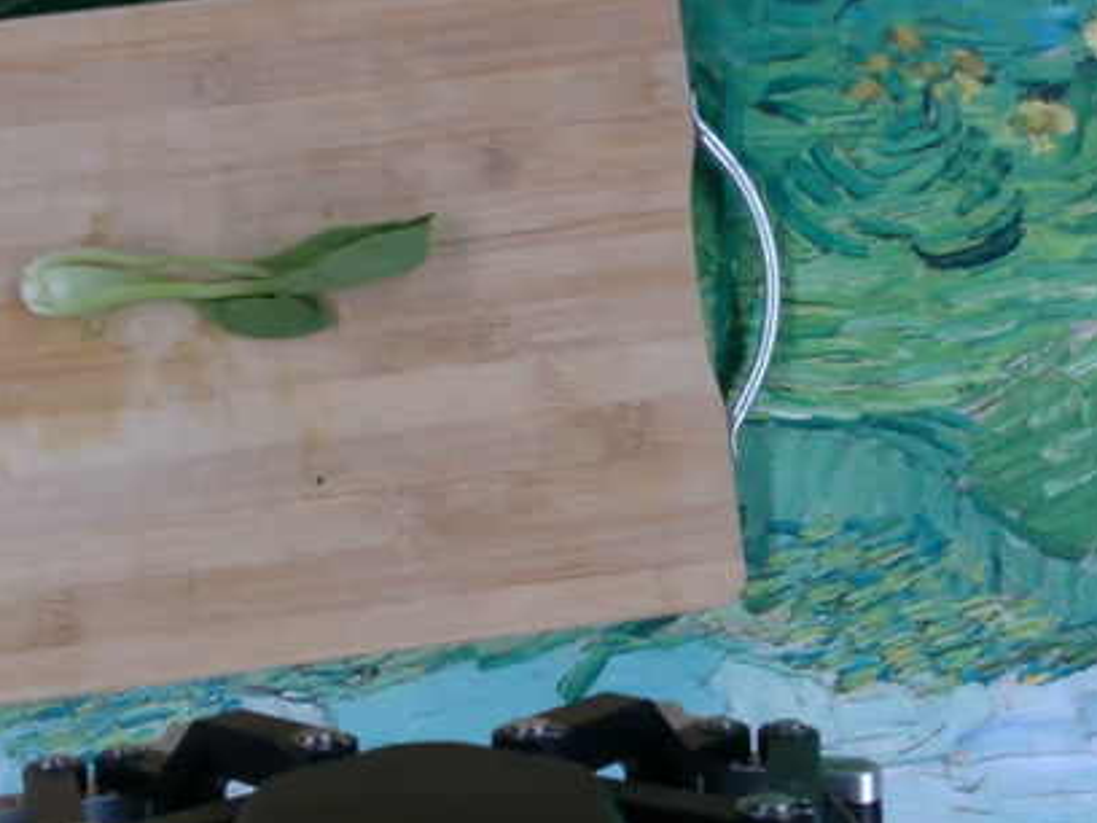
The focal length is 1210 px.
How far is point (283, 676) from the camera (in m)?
0.440
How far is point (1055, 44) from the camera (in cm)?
44.2
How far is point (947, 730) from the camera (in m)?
0.446
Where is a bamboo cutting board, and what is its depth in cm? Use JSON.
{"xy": [159, 504], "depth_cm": 42.3}
